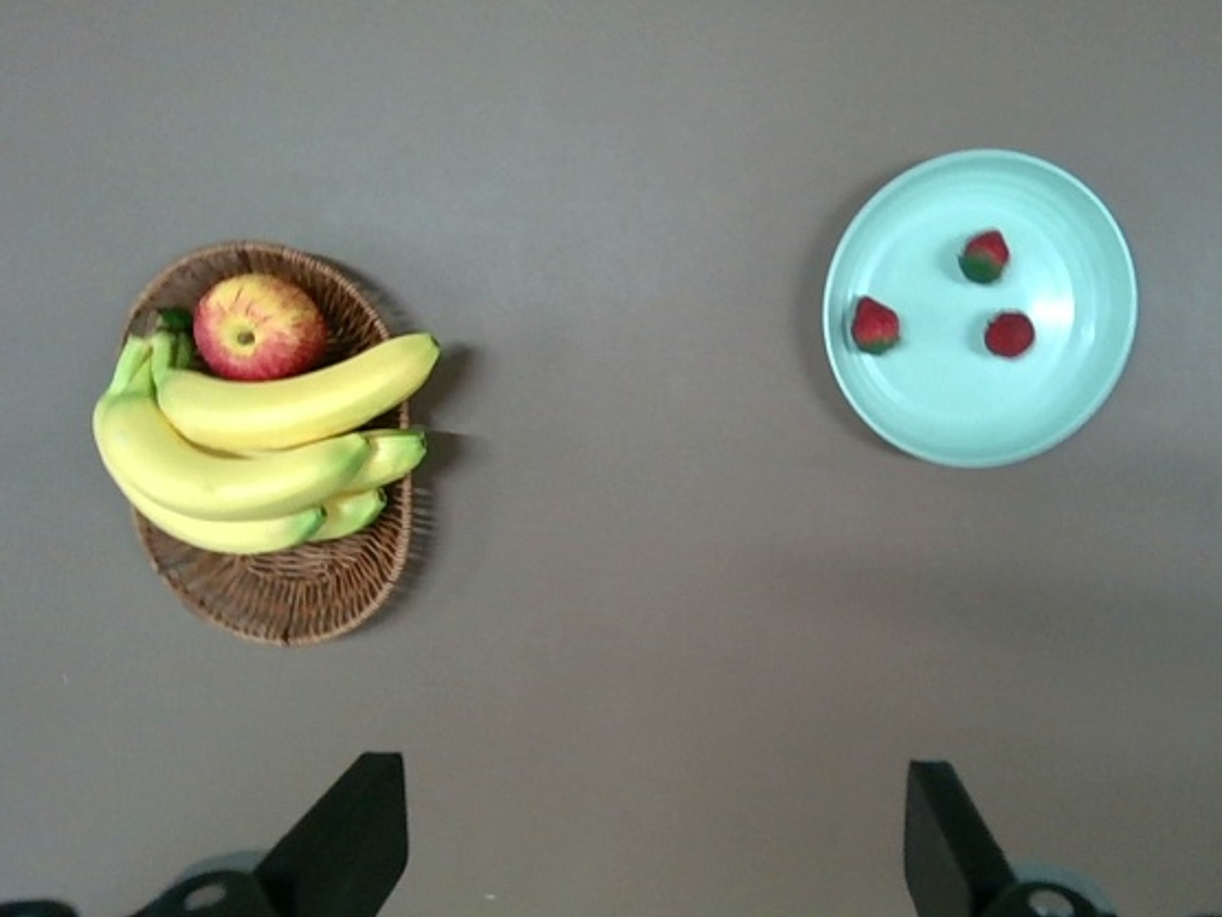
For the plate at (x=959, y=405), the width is 19.9 centimeters.
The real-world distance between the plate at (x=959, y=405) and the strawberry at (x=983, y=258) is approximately 9.8 centimeters.
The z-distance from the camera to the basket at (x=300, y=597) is 62.3 centimeters.
